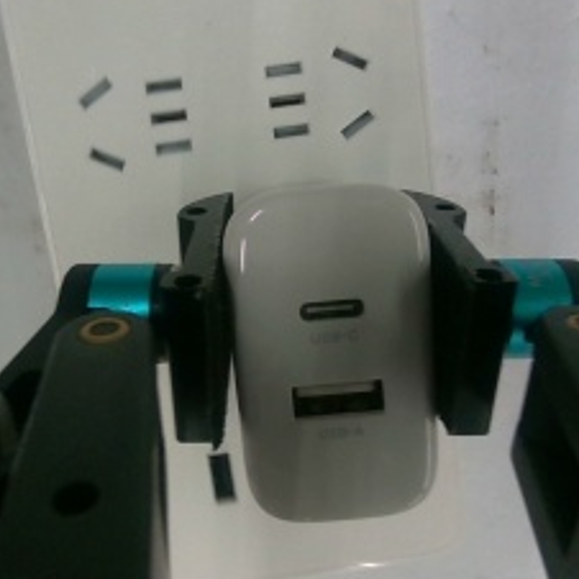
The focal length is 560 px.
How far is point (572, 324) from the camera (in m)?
0.07
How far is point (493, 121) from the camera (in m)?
0.15
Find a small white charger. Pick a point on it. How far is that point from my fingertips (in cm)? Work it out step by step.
Where the fingertips would meet: pixel (314, 303), depth: about 11.2 cm
Small white charger: pixel (326, 249), depth: about 9.1 cm
Ahead = object depth - fingertip depth = 9.1 - 11.2 = -2.1 cm
Right of the fingertips: about 0.0 cm
Down from the fingertips: about -1.0 cm
Distance = sqrt(ahead^2 + right^2 + down^2) = sqrt((-2.1)^2 + 0.0^2 + (-1.0)^2) = 2.3 cm
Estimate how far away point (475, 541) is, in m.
0.17
